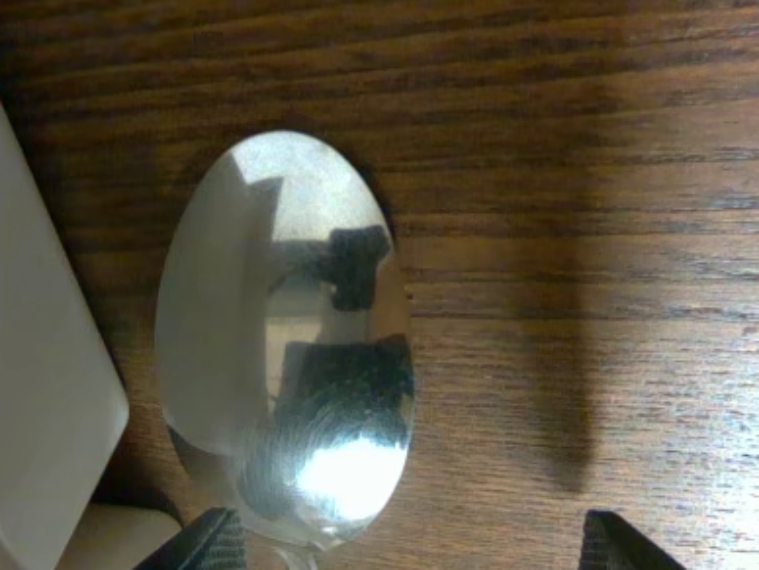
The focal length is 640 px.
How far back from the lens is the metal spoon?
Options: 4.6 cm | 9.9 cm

9.9 cm

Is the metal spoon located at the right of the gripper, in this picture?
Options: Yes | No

No

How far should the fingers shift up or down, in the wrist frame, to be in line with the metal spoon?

up by 2.0 cm

